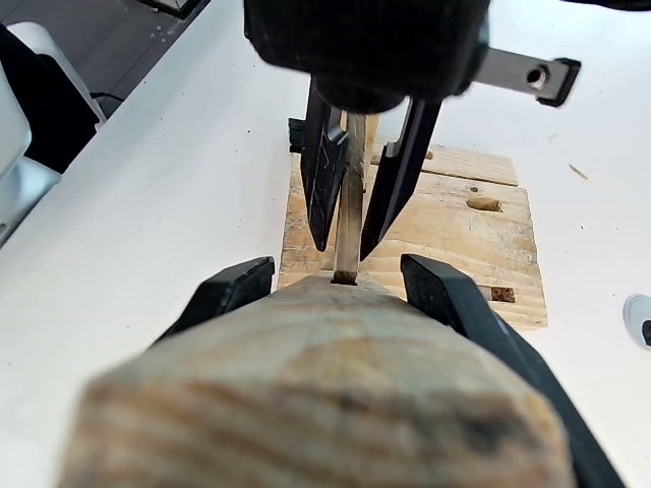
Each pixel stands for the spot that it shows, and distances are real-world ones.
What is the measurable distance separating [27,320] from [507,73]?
32.0 cm

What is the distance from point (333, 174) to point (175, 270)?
0.579 ft

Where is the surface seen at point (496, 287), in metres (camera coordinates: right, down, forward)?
(0.142, 0.026, 0.265)

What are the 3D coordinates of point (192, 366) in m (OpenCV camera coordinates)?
(-0.027, 0.021, 0.060)

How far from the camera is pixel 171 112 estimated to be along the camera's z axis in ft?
0.945

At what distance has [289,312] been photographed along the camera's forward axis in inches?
3.07

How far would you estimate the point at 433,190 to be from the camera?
0.291 meters

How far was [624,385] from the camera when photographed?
0.269 m

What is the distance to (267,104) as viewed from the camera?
30.6cm

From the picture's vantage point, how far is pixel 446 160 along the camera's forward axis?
0.310 meters

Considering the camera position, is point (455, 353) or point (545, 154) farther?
point (545, 154)

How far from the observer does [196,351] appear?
0.064 meters

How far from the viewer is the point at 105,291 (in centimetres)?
23.3

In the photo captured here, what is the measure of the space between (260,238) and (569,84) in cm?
21.6

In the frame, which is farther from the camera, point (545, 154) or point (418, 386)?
point (545, 154)

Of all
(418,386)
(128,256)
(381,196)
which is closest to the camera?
(418,386)

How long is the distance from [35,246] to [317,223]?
0.792ft

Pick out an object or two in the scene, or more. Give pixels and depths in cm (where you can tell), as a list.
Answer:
- crossbar (350,219): 13.5 cm
- leg (326,397): 5.6 cm
- board (464,219)
